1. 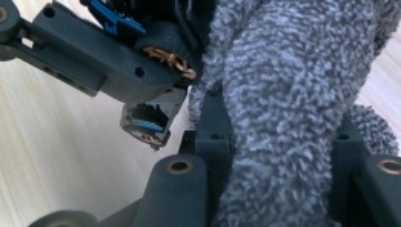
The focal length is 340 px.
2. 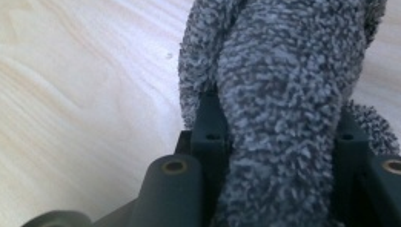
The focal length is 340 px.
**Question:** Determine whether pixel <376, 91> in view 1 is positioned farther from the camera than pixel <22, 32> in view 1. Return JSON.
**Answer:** {"estimate": true}

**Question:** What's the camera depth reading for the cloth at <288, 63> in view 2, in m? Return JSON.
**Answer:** {"estimate_m": 0.070}

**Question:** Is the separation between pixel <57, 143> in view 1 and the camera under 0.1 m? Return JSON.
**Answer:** {"estimate": false}

